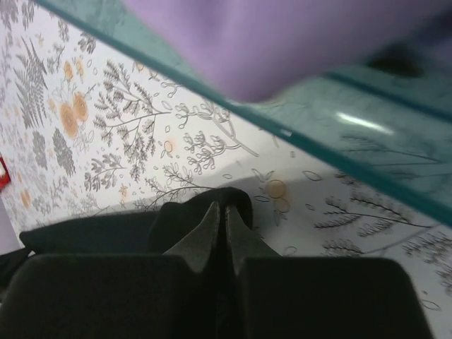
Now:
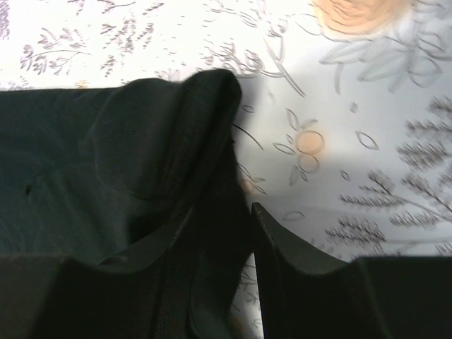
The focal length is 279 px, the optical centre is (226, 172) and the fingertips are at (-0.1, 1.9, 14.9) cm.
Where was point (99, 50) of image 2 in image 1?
[126, 163]
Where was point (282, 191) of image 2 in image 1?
[273, 232]
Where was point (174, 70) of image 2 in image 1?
[174, 163]
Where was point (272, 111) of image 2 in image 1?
[243, 173]
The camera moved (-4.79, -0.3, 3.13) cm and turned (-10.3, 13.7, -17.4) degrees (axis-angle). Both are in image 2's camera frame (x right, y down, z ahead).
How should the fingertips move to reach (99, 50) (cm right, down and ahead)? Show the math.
In image 1: (126, 163)
Lens distortion: small
Corrected for the turn = (126, 163) rotated by (10.3, -13.7, 17.4) degrees = (55, 62)
Shift in x = 55 - 99 = -44 px
Pixels from centre = 55 - 226 = -171 px
Depth = (focal length * move right - pixels from centre * move ahead) / shift = (279 * (-4.79) - (-171) * 3.13) / (-44) = (-1336.41 - (-535.23)) / (-44) = -801.18 / (-44) = 18.2 cm
Right of the camera ≈ -8.5 cm
Down from the camera ≈ -8.1 cm
From the fingertips = (right, down, depth) - fingertips = (-8.5, -8.1, 18.2) - (-0.1, 1.9, 14.9) = (-8.4, -10.0, 3.3) cm
Between the fingers? no
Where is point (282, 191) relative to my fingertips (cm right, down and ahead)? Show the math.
In image 1: (273, 232)
Lens distortion: small
Corrected for the turn = (273, 232) rotated by (10.3, -13.7, 17.4) degrees = (194, 182)
Shift in x = 194 - 282 = -88 px
Pixels from centre = 194 - 226 = -32 px
Depth = (focal length * move right - pixels from centre * move ahead) / shift = (279 * (-4.79) - (-32) * 3.13) / (-88) = (-1336.41 - (-100.16)) / (-88) = -1236.25 / (-88) = 14.0 cm
Right of the camera = (x - centre x) * depth / focal length = (282 - 226) * 14.0 / 279 = 2.8 cm
Down from the camera = (y - centre y) * depth / focal length = (191 - 172) * 14.0 / 279 = 1.0 cm
From the fingertips = (right, down, depth) - fingertips = (2.8, 1.0, 14.0) - (-0.1, 1.9, 14.9) = (2.9, -0.9, -0.9) cm
Between the fingers? maybe
